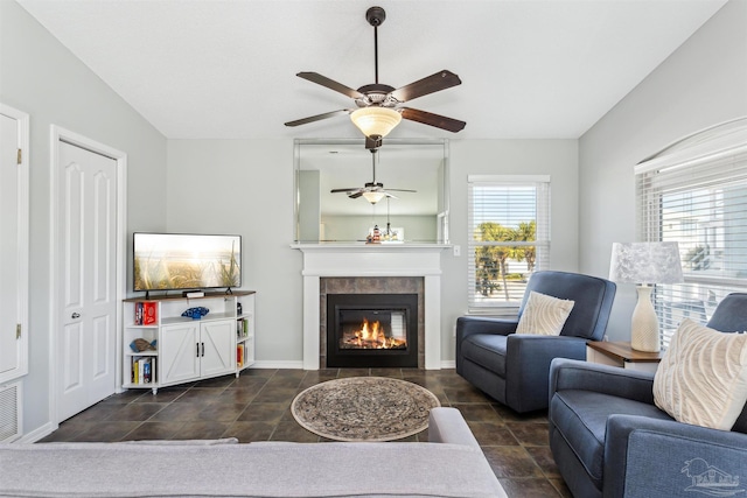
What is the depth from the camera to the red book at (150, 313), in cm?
320.9
